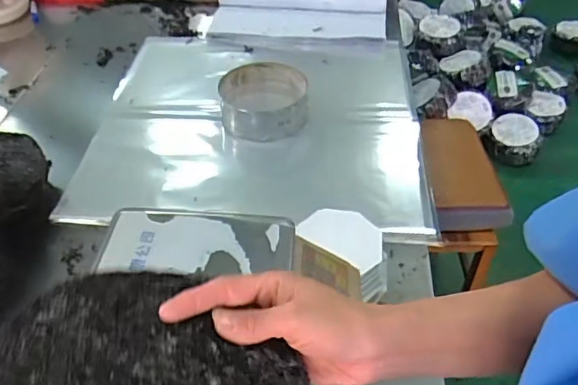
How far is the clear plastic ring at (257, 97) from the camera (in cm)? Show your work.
Opposite edges: (219, 97), (308, 98)
True size: about 21.1 cm
Size in pixels = sqrt((308 - 219)^2 + (98 - 97)^2) = 89 px
Focal length: about 530 px
Distance from the camera = focal length * true size / size in pixels = 530 * 21.1 / 89 = 125.7 cm
